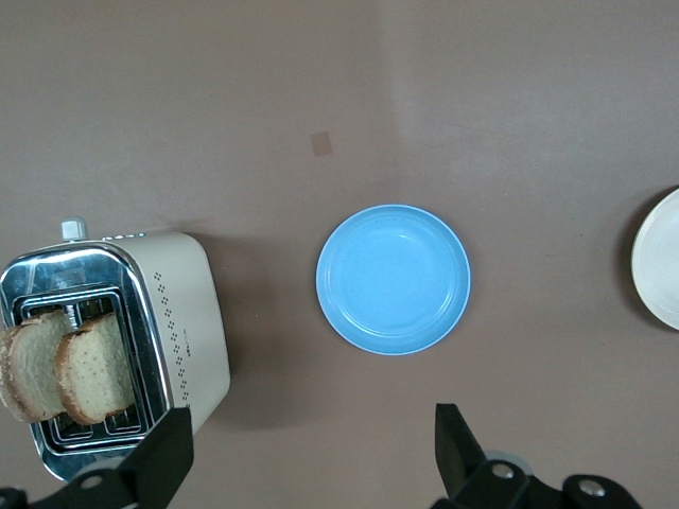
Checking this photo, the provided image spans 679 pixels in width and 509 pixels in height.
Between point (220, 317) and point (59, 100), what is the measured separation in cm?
37.1

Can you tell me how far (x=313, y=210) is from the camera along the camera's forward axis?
55.3cm

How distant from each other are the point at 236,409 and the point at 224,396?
1.82 inches

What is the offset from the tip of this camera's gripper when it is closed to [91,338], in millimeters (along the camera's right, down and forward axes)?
(-232, 15, 230)

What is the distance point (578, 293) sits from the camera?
0.542 m

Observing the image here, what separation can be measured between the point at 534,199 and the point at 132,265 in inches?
18.88

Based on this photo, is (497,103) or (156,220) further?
(156,220)

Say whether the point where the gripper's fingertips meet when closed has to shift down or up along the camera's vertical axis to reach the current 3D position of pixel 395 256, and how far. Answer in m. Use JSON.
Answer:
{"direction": "up", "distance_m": 0.066}

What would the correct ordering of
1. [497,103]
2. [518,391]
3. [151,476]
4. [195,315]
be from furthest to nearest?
1. [518,391]
2. [497,103]
3. [195,315]
4. [151,476]

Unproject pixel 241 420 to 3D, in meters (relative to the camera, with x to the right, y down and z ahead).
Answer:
(-0.148, 0.236, 0.598)

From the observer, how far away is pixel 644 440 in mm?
559

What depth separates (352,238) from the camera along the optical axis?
1.782 ft

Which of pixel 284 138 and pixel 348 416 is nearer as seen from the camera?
pixel 284 138

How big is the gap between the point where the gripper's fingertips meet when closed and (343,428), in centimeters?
46.2

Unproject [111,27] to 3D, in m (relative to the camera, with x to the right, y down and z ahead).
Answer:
(-0.307, -0.309, 0.542)

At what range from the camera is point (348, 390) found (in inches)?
22.86

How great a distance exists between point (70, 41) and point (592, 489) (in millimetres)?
710

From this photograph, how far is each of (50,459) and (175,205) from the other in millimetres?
325

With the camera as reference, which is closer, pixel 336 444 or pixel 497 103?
pixel 497 103

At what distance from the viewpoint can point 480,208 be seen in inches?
21.15

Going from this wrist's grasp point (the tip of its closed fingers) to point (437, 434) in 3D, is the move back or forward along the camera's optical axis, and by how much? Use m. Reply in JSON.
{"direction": "back", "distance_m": 0.019}

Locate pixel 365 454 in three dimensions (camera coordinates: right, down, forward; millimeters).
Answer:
(33, 283, 591)

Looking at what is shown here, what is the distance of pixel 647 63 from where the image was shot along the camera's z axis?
502mm

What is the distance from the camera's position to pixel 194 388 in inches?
18.13

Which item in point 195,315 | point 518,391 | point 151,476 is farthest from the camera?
point 518,391

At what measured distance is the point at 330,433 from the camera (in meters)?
0.591

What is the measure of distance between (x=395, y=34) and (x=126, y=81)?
1.187ft
